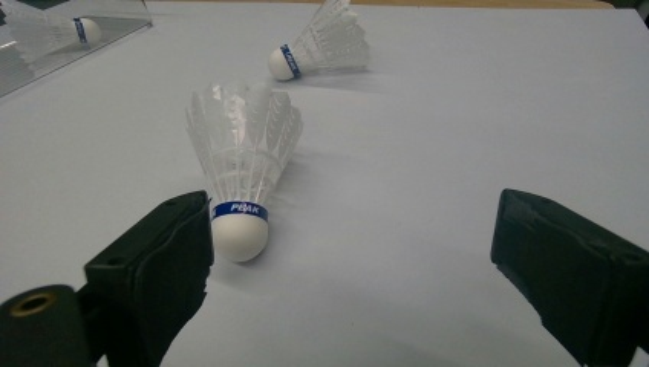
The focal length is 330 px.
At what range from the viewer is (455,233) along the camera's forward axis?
0.520 feet

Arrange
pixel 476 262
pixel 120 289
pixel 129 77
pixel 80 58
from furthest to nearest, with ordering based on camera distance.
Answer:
1. pixel 80 58
2. pixel 129 77
3. pixel 476 262
4. pixel 120 289

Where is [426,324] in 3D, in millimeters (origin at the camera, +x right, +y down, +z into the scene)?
(40, 55, 129)

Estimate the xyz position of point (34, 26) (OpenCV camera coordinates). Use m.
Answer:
(-0.302, -0.164, 0.346)

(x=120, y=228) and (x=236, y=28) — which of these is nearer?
(x=120, y=228)

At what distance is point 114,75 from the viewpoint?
1.072ft

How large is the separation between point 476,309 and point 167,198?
6.66 inches

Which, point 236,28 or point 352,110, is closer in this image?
point 352,110

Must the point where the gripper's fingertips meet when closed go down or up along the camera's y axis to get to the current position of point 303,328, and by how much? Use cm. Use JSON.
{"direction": "down", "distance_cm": 5.1}

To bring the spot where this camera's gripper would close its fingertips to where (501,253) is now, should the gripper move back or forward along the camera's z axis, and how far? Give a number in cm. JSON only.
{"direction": "back", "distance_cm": 2.1}

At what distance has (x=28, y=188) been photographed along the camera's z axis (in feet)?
0.693

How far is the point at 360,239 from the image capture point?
6.31 inches

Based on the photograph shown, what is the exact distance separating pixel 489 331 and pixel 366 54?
21.1 centimetres

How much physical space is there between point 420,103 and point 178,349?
209 millimetres

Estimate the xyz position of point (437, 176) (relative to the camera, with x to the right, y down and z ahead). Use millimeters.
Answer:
(63, -4, 186)

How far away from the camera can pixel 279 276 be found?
150 millimetres

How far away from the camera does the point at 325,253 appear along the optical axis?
0.157 metres

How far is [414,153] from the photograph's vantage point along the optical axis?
0.662 feet

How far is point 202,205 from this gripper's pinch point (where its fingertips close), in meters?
0.048

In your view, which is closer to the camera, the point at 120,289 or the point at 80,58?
the point at 120,289

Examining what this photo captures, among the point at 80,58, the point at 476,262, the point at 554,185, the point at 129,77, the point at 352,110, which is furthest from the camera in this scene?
the point at 80,58

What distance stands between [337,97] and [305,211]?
117 mm

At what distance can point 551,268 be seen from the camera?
0.073 m

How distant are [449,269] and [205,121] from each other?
130mm

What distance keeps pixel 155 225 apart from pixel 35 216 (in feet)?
0.586

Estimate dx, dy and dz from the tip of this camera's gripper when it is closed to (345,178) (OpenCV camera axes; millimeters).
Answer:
(3, -10, 79)

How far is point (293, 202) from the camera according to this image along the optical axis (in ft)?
0.596
